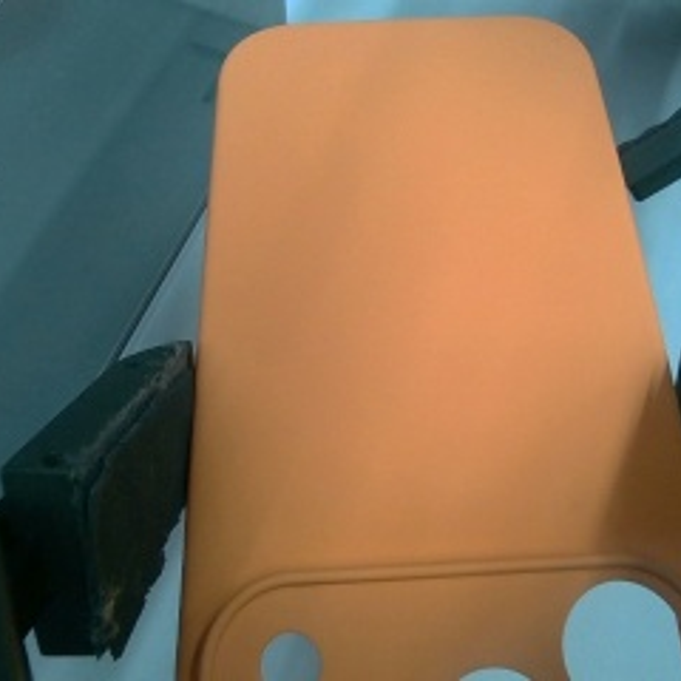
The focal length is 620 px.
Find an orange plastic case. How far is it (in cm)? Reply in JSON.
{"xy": [444, 475], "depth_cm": 7.9}
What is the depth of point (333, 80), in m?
0.11
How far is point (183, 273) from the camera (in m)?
0.19
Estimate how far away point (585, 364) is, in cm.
8.5
